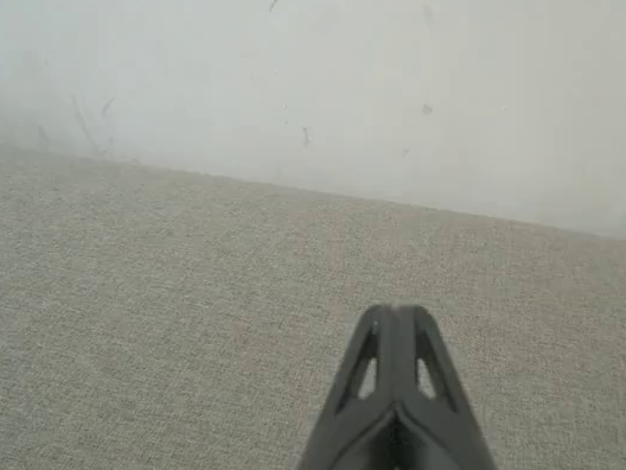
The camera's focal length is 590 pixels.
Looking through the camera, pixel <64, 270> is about 380 millimeters away.
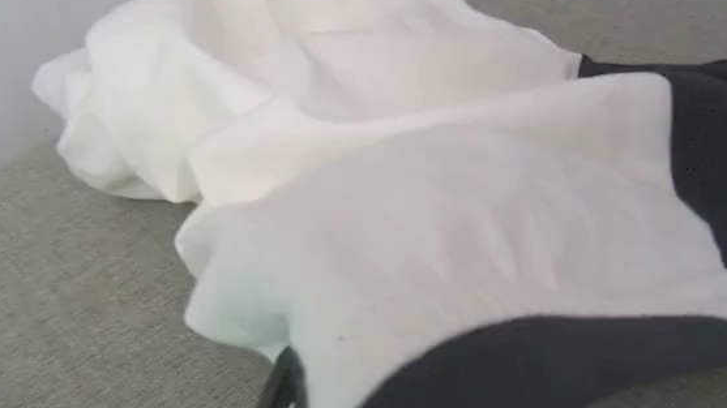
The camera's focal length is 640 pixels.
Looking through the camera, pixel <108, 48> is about 214 millimeters away.
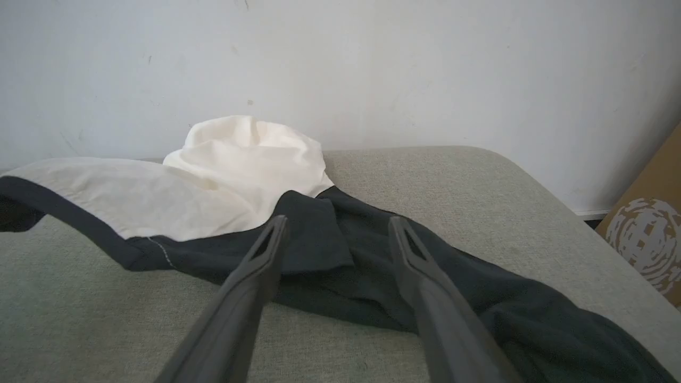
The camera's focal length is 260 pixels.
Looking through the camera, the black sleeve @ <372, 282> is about 197 millimeters away.
